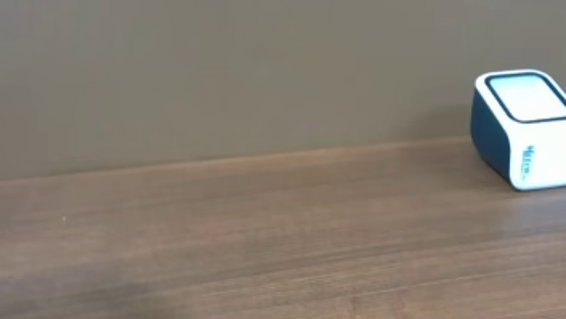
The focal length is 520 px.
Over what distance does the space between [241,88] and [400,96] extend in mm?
188

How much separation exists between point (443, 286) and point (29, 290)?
325 millimetres

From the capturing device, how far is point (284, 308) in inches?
14.66

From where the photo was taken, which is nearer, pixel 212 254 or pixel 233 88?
pixel 212 254

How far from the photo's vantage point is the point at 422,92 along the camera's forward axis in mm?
625

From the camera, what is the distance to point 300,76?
0.603 m

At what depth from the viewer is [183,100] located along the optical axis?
60.1 centimetres

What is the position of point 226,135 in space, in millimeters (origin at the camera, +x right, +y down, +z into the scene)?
(-65, -27, 623)

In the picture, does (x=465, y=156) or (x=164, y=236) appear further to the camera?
(x=465, y=156)

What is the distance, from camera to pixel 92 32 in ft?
1.844

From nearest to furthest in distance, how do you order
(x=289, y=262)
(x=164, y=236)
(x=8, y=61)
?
1. (x=289, y=262)
2. (x=164, y=236)
3. (x=8, y=61)

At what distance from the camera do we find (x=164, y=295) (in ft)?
1.301

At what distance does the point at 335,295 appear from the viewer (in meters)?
0.382

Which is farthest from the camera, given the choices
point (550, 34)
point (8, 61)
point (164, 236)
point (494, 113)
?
point (550, 34)

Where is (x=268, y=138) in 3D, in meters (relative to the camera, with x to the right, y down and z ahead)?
(-0.016, -0.024, 0.628)

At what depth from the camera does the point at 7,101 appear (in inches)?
22.87

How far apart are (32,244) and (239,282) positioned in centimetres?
21.0

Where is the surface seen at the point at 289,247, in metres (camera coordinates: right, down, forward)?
(0.006, 0.076, 0.445)

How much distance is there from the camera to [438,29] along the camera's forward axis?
1.958 feet

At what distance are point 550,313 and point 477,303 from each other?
5.0cm

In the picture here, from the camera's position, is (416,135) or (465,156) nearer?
(465,156)

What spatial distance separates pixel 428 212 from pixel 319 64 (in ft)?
0.712

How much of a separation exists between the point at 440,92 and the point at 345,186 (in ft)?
0.607
